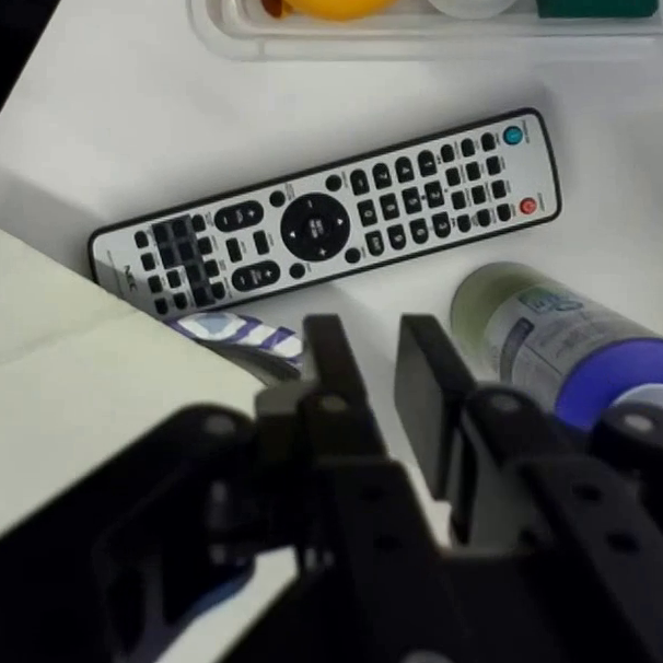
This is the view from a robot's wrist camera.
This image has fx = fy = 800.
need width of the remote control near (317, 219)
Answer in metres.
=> 0.050 m.
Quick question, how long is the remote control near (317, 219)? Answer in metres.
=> 0.209 m.
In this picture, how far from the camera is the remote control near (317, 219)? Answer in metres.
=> 0.362 m.
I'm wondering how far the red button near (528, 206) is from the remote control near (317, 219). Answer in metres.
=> 0.095 m.
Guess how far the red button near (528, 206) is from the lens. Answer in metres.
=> 0.360 m.
